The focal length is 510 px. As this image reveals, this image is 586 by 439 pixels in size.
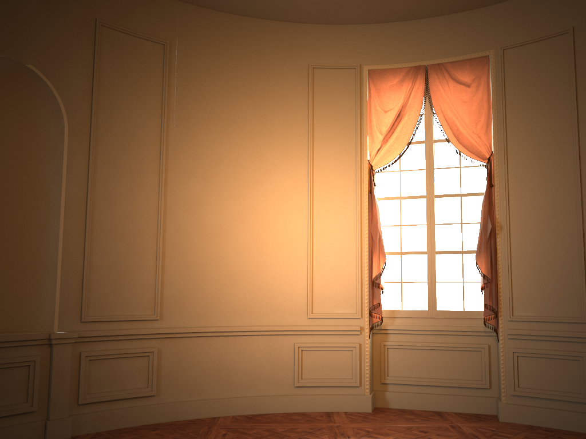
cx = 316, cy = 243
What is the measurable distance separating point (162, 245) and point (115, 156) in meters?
0.95

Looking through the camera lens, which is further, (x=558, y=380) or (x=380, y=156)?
(x=380, y=156)

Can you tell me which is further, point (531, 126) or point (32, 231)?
point (531, 126)

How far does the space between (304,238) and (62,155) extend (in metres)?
2.45

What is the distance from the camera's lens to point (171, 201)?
5071 mm

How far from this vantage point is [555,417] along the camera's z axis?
15.3 feet

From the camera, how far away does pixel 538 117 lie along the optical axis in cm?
500

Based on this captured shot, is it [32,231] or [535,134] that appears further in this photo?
[535,134]

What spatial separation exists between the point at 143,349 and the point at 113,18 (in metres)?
3.18

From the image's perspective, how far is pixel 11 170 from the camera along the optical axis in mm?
4504

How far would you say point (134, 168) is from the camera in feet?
16.0

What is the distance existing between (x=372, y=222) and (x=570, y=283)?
1979 millimetres

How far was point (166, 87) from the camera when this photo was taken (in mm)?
5116

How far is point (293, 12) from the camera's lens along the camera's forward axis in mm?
5513

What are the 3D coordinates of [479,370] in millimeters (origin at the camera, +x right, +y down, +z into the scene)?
(1697, 1333, 5288)

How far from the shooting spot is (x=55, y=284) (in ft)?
14.3

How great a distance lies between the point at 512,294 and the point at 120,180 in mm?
3942

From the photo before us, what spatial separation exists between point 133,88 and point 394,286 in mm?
3375

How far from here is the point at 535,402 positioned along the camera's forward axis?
4.79 metres

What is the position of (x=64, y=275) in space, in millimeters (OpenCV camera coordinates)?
(-2188, 281, 4405)

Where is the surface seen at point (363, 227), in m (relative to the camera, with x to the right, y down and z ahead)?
(0.51, -0.16, 5.50)

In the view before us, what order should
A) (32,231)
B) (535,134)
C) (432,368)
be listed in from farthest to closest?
(432,368) → (535,134) → (32,231)

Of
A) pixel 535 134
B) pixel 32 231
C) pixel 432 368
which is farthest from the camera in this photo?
pixel 432 368
